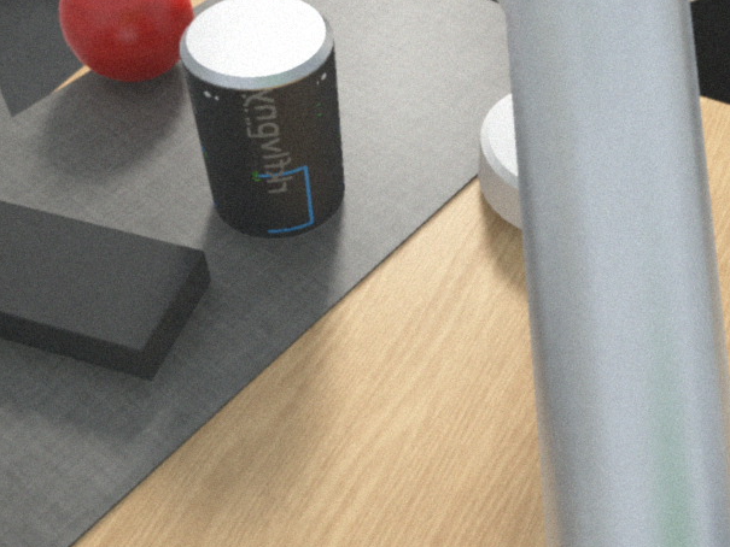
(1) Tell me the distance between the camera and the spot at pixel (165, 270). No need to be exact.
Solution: approx. 47 cm
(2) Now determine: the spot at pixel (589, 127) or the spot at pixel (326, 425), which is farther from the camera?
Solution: the spot at pixel (326, 425)
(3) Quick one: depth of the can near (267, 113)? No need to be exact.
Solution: approx. 44 cm
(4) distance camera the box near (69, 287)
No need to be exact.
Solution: approx. 47 cm
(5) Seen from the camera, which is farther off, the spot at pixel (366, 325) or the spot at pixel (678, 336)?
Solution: the spot at pixel (366, 325)
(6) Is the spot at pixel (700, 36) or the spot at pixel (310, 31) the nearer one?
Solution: the spot at pixel (310, 31)
